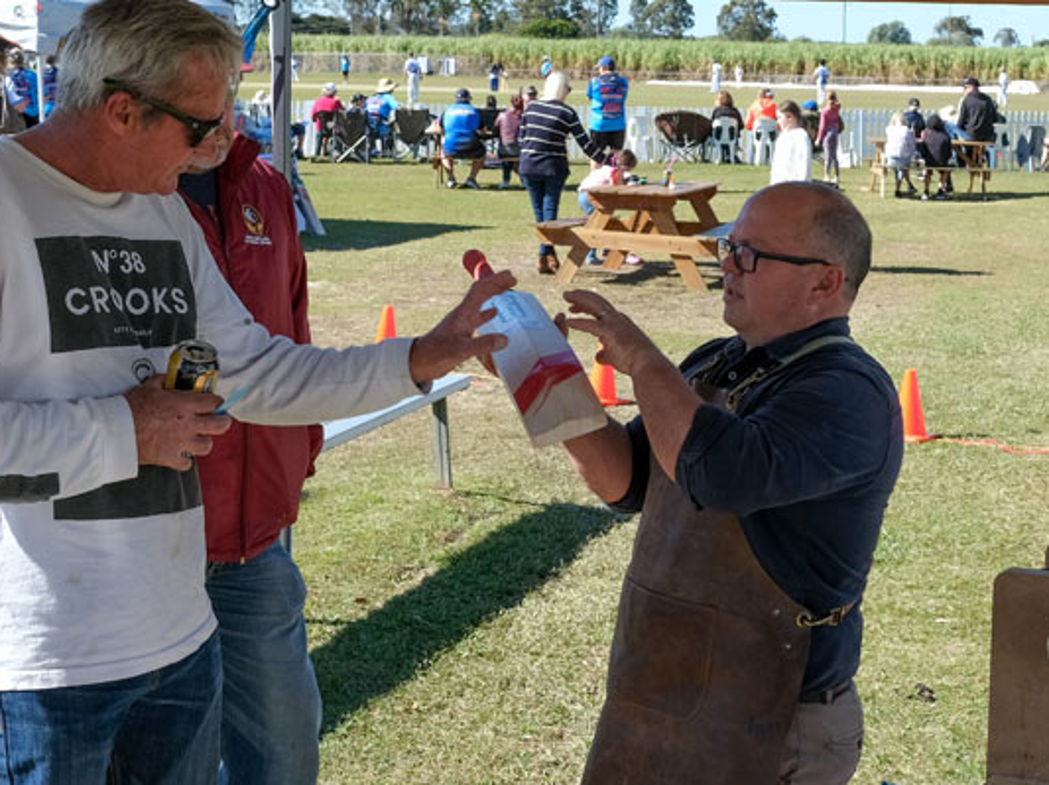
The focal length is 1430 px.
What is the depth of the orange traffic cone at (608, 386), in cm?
878.1
